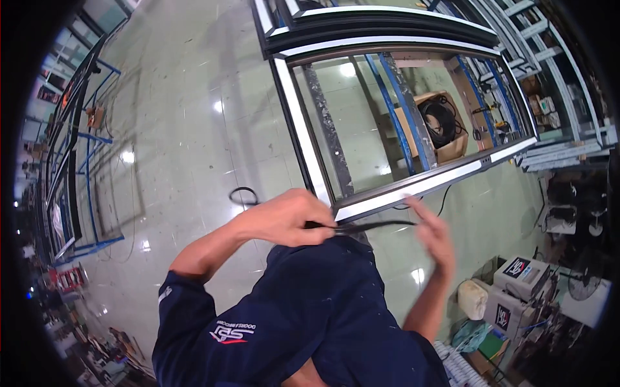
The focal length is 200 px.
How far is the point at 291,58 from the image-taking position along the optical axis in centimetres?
58.2

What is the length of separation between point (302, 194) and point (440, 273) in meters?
0.328

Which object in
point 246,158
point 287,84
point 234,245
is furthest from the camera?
point 246,158

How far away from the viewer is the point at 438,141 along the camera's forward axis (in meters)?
1.290

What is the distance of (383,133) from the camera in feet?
4.704

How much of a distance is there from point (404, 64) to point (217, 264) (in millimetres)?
1452

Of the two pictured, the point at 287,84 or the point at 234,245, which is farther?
the point at 287,84

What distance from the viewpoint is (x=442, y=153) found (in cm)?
124.3

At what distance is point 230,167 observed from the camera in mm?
1405

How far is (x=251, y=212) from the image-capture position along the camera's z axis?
0.262m

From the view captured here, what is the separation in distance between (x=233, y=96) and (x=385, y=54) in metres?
1.290

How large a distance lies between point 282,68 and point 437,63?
81.2cm

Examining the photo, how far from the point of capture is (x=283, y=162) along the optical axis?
4.727 ft

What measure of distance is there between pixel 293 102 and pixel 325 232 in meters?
0.462

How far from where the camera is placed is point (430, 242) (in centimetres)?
32.6

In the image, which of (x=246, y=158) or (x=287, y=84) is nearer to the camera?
(x=287, y=84)

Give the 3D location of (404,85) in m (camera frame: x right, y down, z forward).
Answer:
(0.330, -0.424, 0.641)

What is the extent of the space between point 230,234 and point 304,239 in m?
0.107

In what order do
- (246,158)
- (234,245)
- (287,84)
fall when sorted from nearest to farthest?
(234,245) < (287,84) < (246,158)

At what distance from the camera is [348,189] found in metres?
0.631

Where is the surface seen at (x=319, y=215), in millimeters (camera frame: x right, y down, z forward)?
(-1, 30, 267)

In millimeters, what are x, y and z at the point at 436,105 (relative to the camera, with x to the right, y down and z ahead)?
(1013, -766, 1381)

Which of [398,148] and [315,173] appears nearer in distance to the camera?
[315,173]
